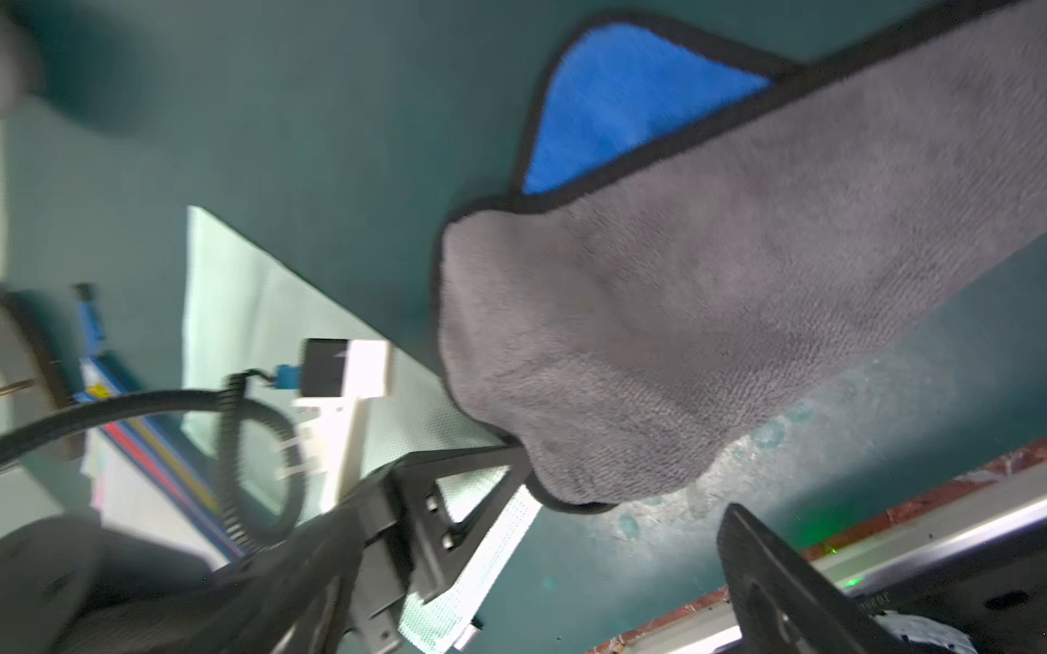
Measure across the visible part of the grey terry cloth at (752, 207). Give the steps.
Actual size ≈ 12.0 cm
Edge pixels: (713, 116), (826, 376)
Size in the image = √((826 − 713)² + (376 − 116)²) = 283 px
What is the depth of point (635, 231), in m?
0.184
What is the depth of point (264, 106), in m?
0.248
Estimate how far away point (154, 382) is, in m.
0.396
